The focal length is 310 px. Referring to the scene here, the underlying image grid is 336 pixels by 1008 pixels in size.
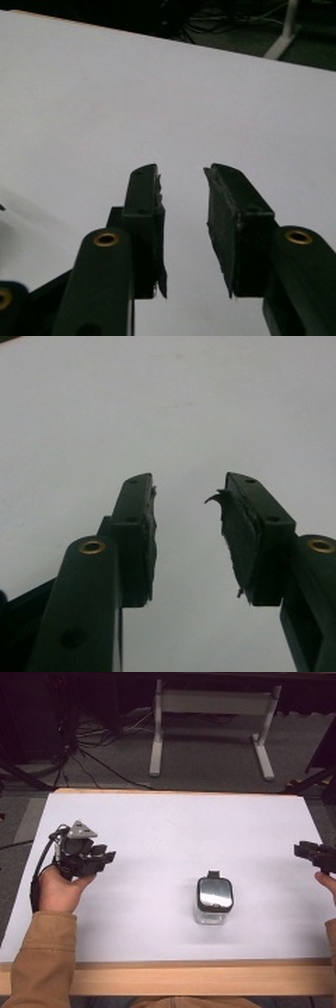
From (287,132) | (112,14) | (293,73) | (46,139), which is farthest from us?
(112,14)

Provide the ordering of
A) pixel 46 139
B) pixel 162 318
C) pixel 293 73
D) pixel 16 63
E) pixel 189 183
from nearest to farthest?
pixel 162 318 < pixel 189 183 < pixel 46 139 < pixel 293 73 < pixel 16 63

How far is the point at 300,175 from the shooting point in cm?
27.7

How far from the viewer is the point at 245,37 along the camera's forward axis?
166.6 cm

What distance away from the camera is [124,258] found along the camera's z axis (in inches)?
2.50

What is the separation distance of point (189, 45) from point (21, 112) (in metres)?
0.243

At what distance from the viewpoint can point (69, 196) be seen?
282mm

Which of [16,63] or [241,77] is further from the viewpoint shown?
[16,63]

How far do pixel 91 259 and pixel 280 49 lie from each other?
5.524 feet

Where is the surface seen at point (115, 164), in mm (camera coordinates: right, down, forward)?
(-52, -3, 302)

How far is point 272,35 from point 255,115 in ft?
5.067

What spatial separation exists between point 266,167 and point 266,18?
5.679ft

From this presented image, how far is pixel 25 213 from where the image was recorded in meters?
0.274

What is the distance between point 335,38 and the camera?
5.251ft

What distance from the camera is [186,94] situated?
14.24 inches

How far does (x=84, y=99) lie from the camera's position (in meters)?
0.373

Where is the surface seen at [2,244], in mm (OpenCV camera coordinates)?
(-143, 66, 256)

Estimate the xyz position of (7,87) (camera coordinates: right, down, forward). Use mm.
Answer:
(-220, -110, 407)

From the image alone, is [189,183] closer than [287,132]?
Yes

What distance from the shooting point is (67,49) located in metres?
0.457

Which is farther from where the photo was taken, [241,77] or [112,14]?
[112,14]

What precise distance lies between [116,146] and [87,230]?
0.322 ft

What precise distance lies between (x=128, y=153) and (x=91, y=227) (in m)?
0.087
